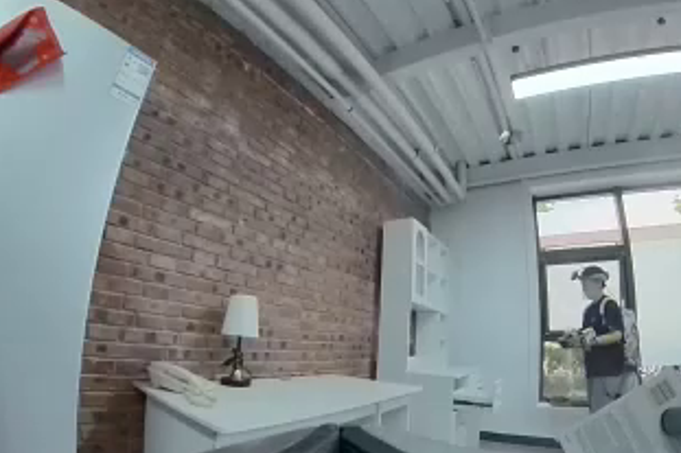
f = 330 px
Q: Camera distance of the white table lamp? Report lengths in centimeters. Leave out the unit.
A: 132.3
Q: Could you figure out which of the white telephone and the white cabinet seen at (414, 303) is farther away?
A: white cabinet
